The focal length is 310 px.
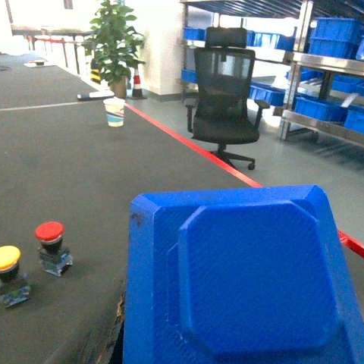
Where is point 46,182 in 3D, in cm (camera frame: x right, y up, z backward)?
(-32.2, -0.3, -73.7)

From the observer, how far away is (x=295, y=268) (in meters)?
0.062

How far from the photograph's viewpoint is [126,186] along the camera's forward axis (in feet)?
2.420

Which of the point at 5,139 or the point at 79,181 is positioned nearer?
the point at 79,181

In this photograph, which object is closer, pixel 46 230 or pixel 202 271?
pixel 202 271

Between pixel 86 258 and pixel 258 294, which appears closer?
pixel 258 294

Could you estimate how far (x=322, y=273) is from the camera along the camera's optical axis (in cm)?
6.1

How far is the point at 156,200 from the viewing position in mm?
70

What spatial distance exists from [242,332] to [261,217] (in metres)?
0.023

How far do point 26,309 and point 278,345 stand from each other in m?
0.441

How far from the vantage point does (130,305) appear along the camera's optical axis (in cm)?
6.6

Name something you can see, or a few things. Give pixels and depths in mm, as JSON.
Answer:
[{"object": "white paper cup", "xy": [116, 111], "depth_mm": 1083}]

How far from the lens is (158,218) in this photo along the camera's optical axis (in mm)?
66

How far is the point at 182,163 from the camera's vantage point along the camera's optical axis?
0.860m

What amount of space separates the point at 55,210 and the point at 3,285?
24.9 cm

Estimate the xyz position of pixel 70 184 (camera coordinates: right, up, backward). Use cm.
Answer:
(-26.2, -0.7, -73.4)

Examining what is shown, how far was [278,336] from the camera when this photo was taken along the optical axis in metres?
0.059

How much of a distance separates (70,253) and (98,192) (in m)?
0.217
